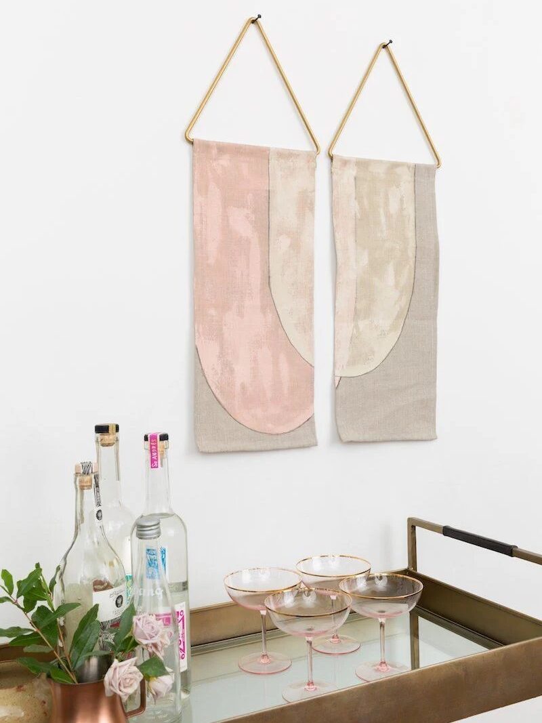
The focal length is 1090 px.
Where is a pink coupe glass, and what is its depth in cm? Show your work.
Position in the image: (309, 626)
Opposite edges: (304, 698), (310, 590)
Size in pixels = sqrt((310 - 304)**2 + (698 - 590)**2) = 108 px
Actual size ~ 13.4 cm
Depth = focal length * actual size / size in pixels = 1090 * 13.4 / 108 = 135.2 cm
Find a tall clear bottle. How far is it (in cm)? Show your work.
Position in the image: (169, 541)
Opposite edges: (154, 433), (188, 693)
Size in pixels = sqrt((188 - 154)**2 + (693 - 433)**2) = 262 px
Actual size ~ 32.8 cm
Depth = focal length * actual size / size in pixels = 1090 * 32.8 / 262 = 136.5 cm
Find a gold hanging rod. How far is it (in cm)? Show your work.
Position in the image: (226, 64)
Opposite edges: (217, 73), (294, 93)
Size in pixels = sqrt((294 - 217)**2 + (93 - 73)**2) = 80 px
Actual size ~ 11.3 cm
Depth = focal length * actual size / size in pixels = 1090 * 11.3 / 80 = 154.0 cm
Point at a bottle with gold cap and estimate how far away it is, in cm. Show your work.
Position in the image: (91, 562)
Opposite edges: (85, 462), (101, 647)
Size in pixels = sqrt((101 - 85)**2 + (647 - 462)**2) = 186 px
Actual size ~ 22.0 cm
Depth = focal length * actual size / size in pixels = 1090 * 22.0 / 186 = 128.9 cm
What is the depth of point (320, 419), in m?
1.625
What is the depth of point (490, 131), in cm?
177.0
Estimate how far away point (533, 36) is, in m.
1.804
